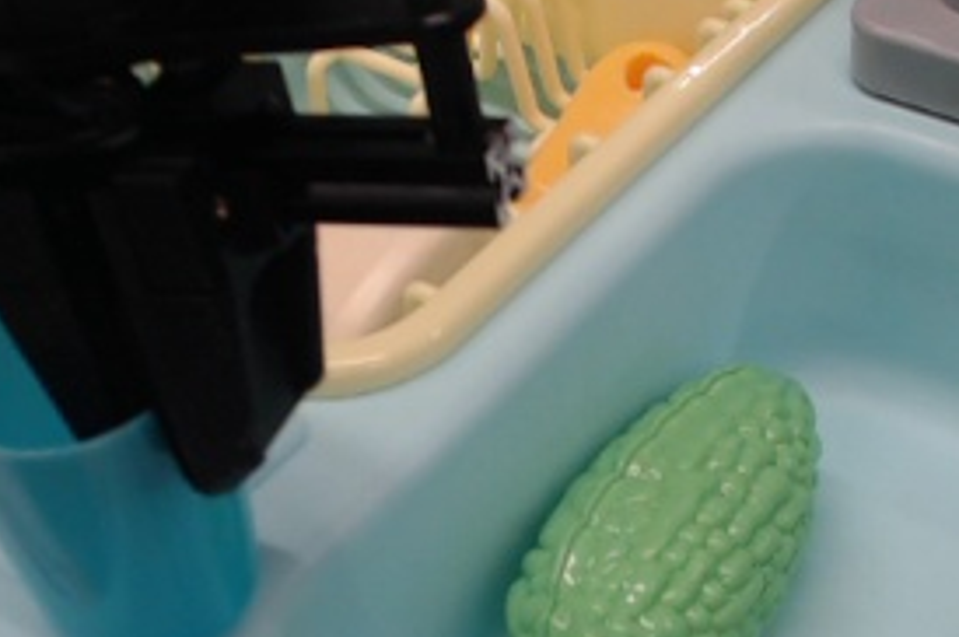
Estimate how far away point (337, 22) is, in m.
0.238
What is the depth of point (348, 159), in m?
0.252
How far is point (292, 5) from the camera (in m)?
0.242
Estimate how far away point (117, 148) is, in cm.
26.0
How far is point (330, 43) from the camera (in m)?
0.239
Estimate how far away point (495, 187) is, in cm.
25.1
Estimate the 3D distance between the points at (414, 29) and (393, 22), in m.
0.002
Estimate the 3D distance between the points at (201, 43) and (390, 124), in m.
0.025
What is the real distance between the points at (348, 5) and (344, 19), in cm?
0.3
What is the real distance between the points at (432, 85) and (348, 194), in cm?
1.9
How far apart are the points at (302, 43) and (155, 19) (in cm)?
1.9
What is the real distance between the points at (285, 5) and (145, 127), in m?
0.031
